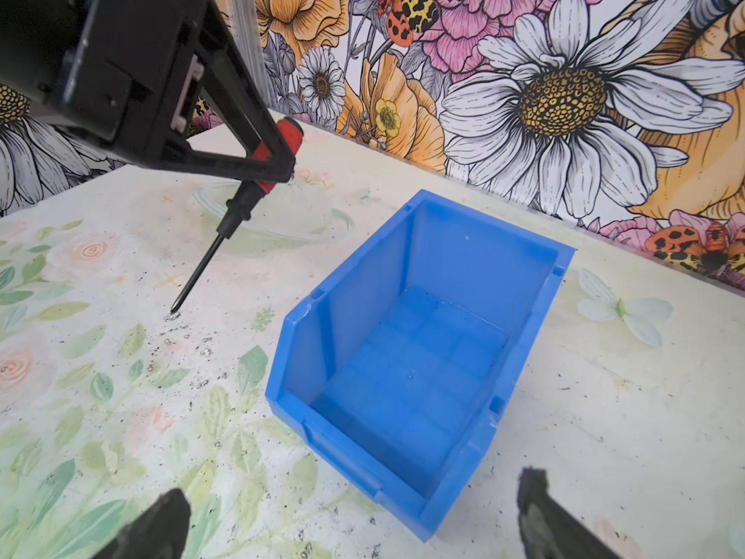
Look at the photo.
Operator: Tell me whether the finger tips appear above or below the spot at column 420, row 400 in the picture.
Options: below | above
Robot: below
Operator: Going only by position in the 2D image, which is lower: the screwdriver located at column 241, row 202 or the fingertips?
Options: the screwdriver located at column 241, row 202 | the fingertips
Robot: the fingertips
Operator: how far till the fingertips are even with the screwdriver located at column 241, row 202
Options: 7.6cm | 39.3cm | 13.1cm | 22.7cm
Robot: 13.1cm
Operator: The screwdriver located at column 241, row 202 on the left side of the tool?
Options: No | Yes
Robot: Yes
